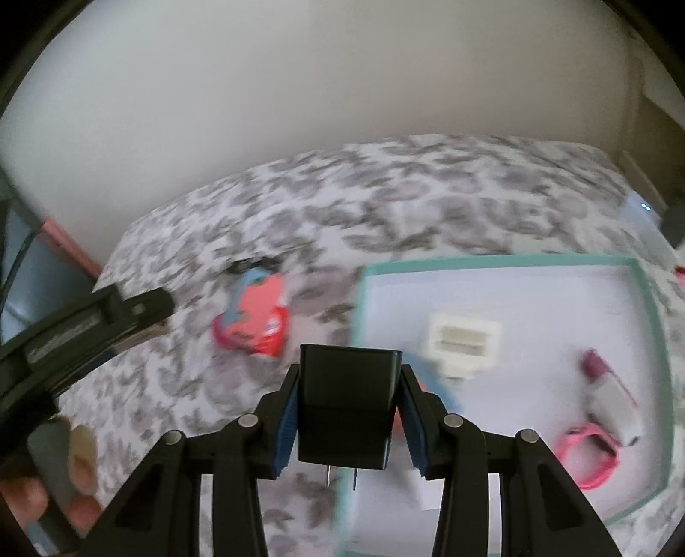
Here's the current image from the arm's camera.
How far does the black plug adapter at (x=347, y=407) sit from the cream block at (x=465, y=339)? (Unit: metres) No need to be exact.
About 0.11 m.
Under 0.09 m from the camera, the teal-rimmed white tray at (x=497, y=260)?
No.
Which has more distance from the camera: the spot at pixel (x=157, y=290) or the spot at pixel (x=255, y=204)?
The spot at pixel (x=255, y=204).
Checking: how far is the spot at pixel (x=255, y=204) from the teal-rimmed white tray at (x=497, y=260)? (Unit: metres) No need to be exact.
About 0.35 m.
